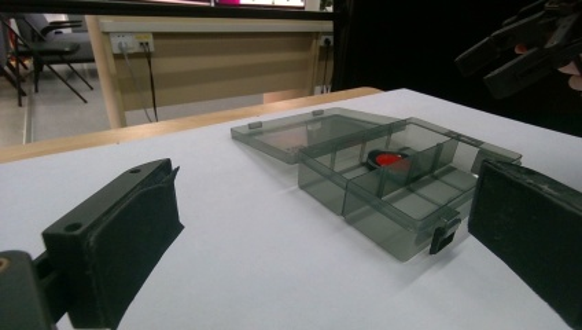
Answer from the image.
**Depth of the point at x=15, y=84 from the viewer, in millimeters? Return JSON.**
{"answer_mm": 2611}

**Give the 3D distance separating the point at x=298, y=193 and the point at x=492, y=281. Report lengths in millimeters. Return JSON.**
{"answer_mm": 166}

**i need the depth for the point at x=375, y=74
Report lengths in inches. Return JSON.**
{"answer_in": 44.6}

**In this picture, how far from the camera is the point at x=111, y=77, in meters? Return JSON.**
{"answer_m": 1.278}

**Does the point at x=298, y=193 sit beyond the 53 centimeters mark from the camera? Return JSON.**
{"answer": false}

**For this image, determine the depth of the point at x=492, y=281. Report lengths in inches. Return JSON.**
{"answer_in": 8.2}

